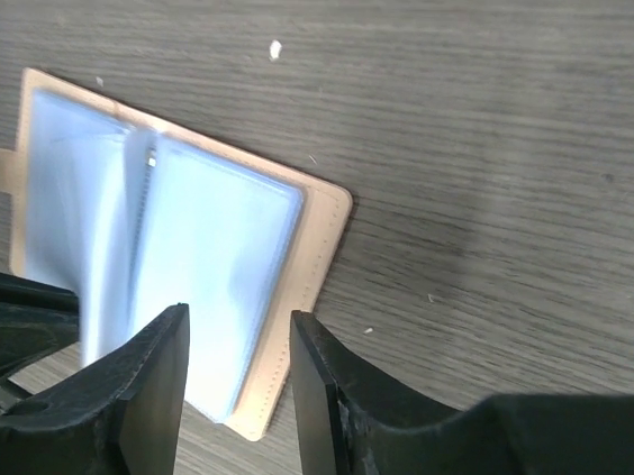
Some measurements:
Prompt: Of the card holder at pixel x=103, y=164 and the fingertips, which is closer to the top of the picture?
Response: the card holder at pixel x=103, y=164

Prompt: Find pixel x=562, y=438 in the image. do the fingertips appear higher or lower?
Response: higher

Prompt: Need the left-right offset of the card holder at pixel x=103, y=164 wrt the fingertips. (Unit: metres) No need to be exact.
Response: left 0.05 m

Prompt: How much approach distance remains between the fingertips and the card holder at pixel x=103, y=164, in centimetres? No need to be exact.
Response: ~7 cm

